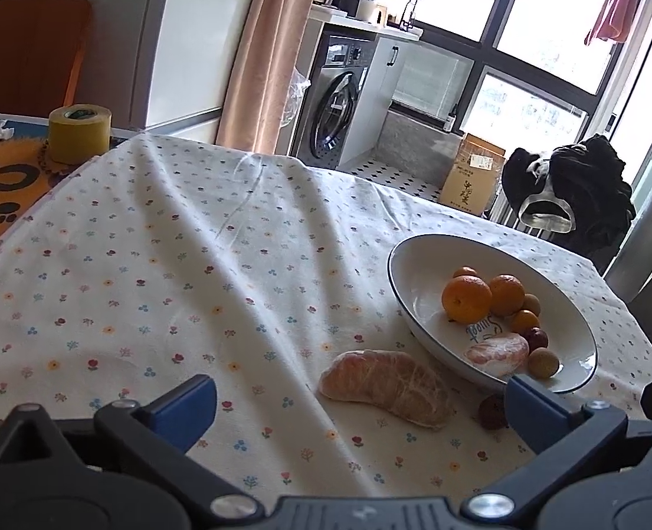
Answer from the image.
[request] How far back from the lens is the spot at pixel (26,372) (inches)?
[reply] 8.6 inches
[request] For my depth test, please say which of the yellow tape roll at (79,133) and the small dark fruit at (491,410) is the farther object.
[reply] The yellow tape roll
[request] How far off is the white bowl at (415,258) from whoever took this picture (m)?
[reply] 0.398 metres
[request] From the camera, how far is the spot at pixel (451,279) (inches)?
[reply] 16.3 inches
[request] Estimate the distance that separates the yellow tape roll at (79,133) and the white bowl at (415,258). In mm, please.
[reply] 390 millimetres
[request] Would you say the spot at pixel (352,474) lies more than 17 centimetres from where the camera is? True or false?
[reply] True
